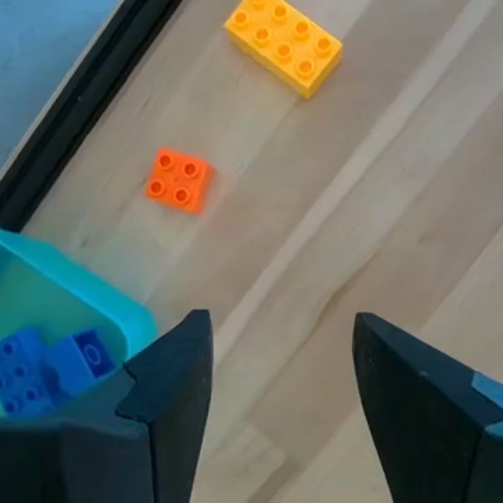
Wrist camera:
> Relative to my gripper, is the small orange square brick near <176, 178> on the left or the right? Return JSON.
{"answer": "left"}
> To aim straight at the yellow long brick near <282, 44>, how far up or down in the end effector's frame should the gripper travel? [mm] No need to be exact. Return JSON. Positive means down.
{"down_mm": -82}
> depth of the yellow long brick near <282, 44>
[mm] No need to be exact. Return JSON.
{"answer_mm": 261}
